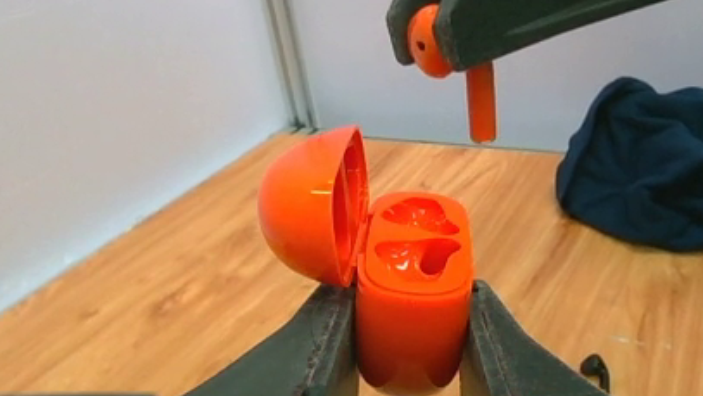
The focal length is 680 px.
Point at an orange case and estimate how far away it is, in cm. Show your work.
Location: (406, 248)
Opposite edges: (304, 140), (461, 358)
Apparent size = √((461 − 304)² + (358 − 140)²) = 269 px
Actual size ≈ 4.8 cm
Depth = focal length × actual size ÷ apparent size = 680 × 4.8 ÷ 269 = 12.1 cm
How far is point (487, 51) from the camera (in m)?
0.141
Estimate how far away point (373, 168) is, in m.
0.788
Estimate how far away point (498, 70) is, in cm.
84.6
